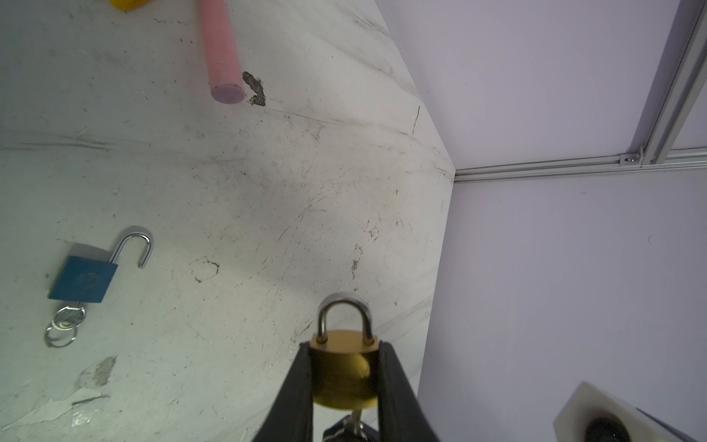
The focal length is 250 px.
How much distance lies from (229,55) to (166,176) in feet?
0.335

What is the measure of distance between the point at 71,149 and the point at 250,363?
0.716 ft

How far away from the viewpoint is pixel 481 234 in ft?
2.243

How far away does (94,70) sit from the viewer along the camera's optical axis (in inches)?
6.48

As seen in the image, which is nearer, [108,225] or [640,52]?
[108,225]

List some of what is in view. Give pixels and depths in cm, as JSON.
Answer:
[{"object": "blue padlock", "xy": [81, 279], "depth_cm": 15.5}, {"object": "table", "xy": [268, 191], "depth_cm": 26.5}]

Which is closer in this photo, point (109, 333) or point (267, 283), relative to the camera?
point (109, 333)

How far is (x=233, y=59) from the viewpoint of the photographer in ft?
0.656

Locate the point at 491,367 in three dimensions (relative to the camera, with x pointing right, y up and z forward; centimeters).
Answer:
(33.0, -32.0, 56.8)

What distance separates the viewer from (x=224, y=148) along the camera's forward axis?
0.230 meters

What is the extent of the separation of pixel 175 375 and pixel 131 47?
9.36 inches

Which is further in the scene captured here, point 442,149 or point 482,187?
point 482,187

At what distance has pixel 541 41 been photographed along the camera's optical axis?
1.332ft

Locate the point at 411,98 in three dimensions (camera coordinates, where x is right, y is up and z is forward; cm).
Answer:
(13.2, 22.9, 51.1)

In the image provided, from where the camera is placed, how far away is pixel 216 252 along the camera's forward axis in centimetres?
22.6

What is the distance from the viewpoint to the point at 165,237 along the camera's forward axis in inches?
7.73

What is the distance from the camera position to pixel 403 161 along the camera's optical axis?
1.620 ft
